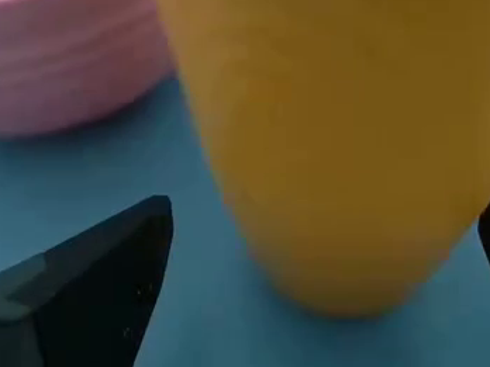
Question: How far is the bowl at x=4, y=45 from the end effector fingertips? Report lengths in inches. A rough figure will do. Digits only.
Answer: 4

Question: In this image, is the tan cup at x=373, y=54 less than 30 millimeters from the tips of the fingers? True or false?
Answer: False

